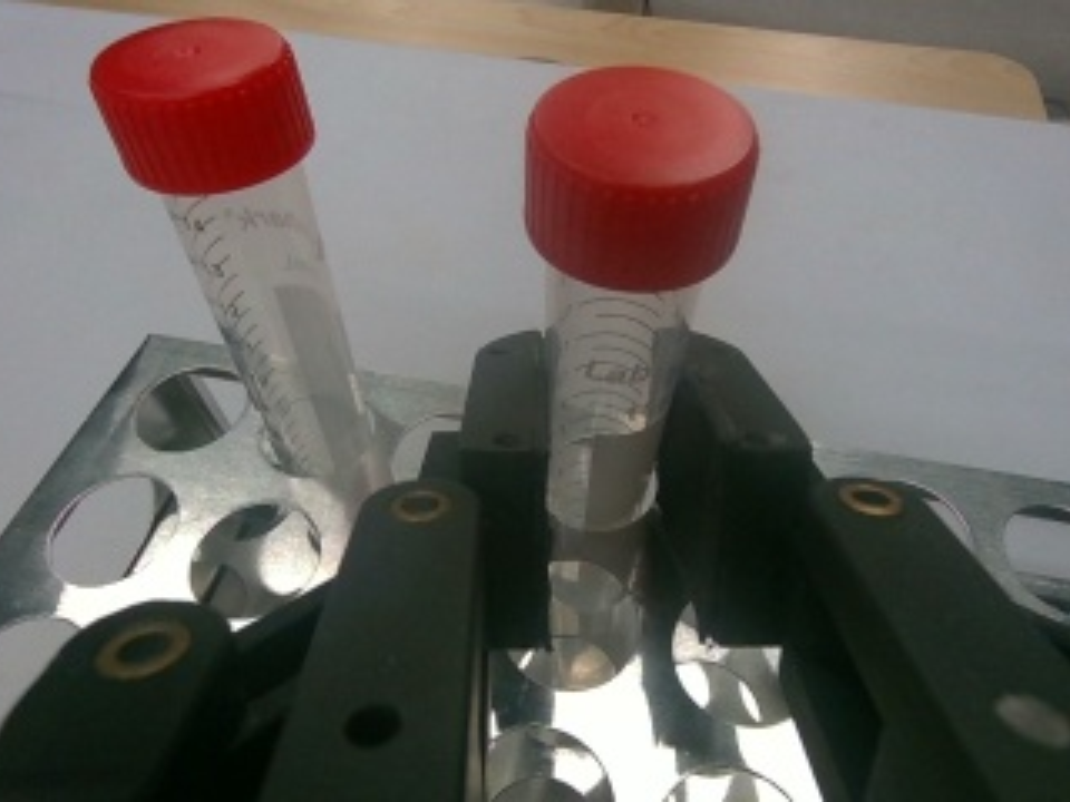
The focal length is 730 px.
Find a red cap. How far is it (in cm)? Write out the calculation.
Location: (195, 81)
Opposite edges: (111, 136), (298, 74)
Apparent size = sqrt((298 - 111)^2 + (136 - 74)^2) = 197 px
True size ≈ 2.0 cm
Distance from the camera = focal length * true size / apparent size = 730 * 2.0 / 197 = 7.4 cm
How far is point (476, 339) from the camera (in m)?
0.232
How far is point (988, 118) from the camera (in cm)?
30.7
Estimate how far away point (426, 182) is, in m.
0.282
